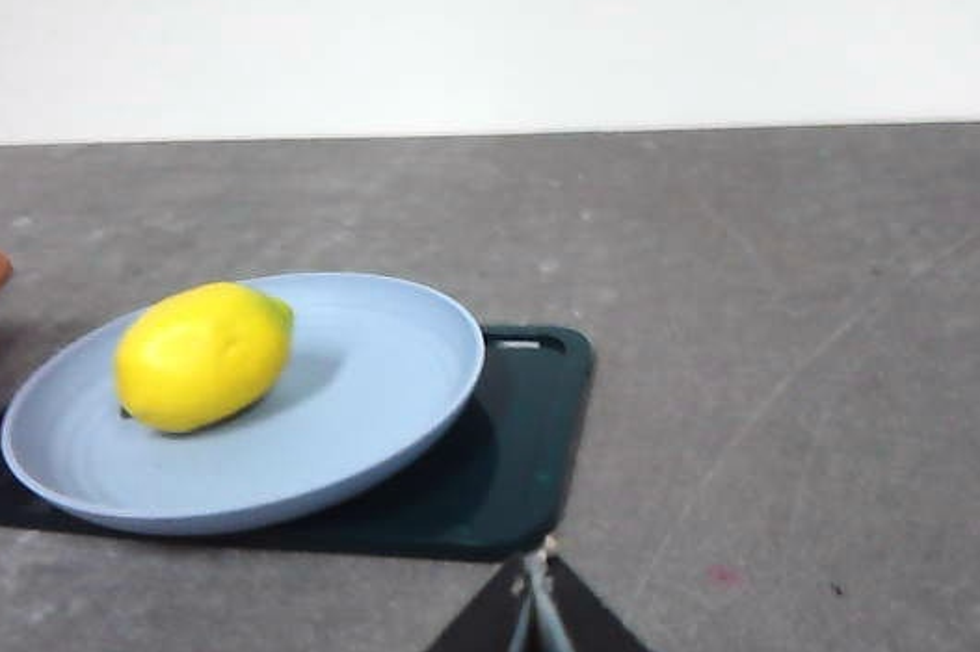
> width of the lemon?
7.5 centimetres
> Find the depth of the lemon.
34.1 centimetres
